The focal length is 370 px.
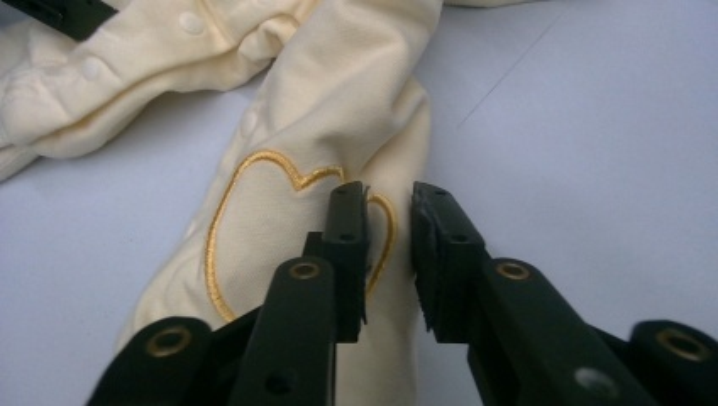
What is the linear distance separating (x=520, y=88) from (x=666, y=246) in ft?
0.28

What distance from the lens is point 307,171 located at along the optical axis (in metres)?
0.11

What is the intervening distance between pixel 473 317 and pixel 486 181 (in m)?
0.09

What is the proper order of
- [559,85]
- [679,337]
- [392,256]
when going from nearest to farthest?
[679,337], [392,256], [559,85]

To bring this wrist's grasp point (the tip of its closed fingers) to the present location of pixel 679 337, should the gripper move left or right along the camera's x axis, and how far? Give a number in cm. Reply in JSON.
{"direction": "right", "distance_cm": 4.2}

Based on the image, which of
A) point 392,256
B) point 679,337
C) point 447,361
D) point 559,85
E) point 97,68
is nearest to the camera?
point 679,337

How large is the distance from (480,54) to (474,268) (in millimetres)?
136

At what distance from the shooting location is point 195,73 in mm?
161

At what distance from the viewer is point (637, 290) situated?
13.1cm

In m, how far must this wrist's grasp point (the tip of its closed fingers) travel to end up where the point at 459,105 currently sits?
0.08

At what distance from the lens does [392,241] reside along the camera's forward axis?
0.10 m

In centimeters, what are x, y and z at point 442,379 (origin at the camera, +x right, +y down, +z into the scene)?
(2.8, 5.9, 12.2)

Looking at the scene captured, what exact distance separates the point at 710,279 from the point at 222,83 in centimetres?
21.2

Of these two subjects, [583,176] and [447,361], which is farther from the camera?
[583,176]

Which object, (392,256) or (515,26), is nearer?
(392,256)

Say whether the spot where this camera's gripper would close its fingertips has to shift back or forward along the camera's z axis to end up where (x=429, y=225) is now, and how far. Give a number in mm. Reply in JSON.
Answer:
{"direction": "back", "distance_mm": 24}

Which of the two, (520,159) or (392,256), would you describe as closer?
(392,256)

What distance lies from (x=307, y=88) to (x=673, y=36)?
18.0cm

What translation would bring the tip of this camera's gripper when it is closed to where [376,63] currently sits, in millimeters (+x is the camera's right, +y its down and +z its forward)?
(-3, -52, 8)

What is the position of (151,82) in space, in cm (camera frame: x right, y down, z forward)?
(-8.6, -5.0, 15.2)

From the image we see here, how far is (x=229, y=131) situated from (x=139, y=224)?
5.5cm

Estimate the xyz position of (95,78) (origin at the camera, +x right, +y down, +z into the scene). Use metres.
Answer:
(-0.104, -0.049, 0.145)

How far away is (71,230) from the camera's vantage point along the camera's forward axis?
0.509 ft

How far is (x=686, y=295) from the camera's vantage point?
0.425 ft

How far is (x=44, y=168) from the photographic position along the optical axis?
16.8 centimetres

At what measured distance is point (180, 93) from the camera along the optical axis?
180 millimetres

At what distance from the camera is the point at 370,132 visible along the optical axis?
0.385ft
